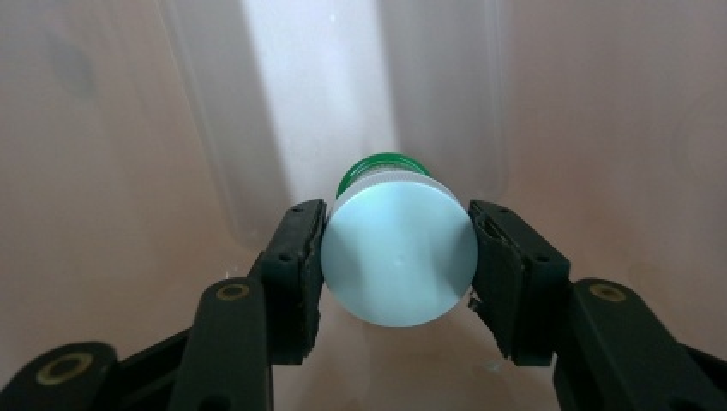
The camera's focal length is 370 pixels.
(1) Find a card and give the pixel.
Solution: There isn't a card in this view.
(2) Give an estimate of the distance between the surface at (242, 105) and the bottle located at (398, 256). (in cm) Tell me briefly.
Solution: Straight line: 11.6 cm.
